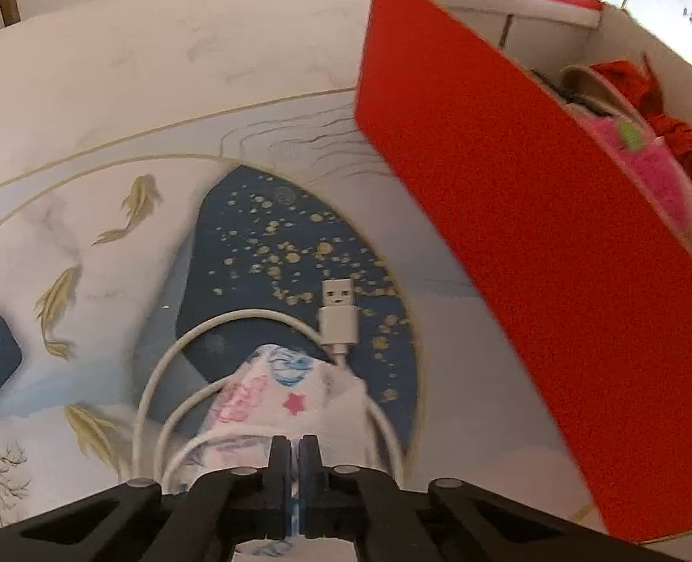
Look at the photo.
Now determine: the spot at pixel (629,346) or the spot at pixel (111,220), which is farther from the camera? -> the spot at pixel (111,220)
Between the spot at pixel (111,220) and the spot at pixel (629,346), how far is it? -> 24.4 cm
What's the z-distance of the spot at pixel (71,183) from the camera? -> 23.8 cm
